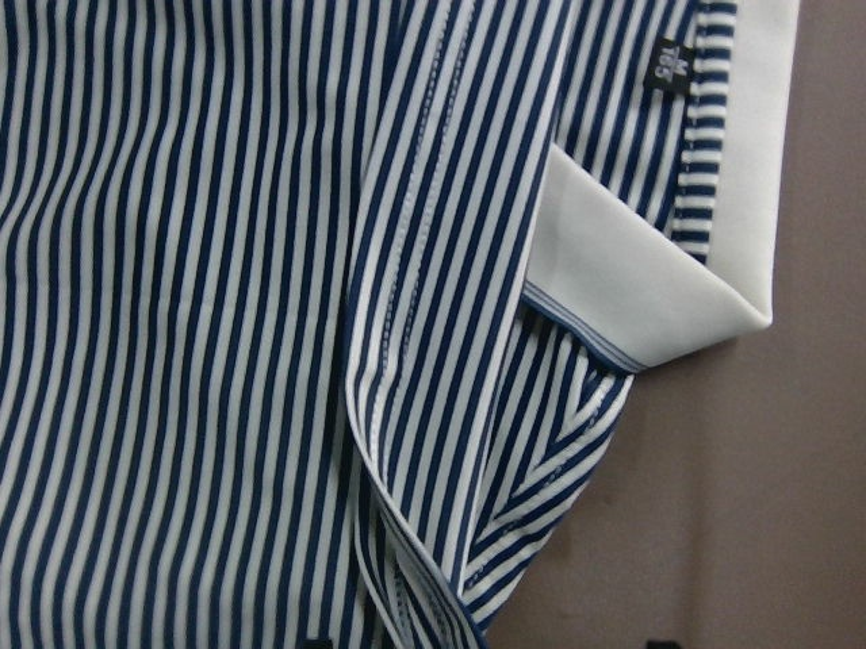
Operator: Which vertical line of a 3x3 composition grid lies farther from the small dark tag at pixel x=671, y=61: left or right?
Robot: left
Operator: To centre the small dark tag at pixel x=671, y=61 in a zoomed-in view, which direction should the image itself be dragged, left or right?
Robot: left
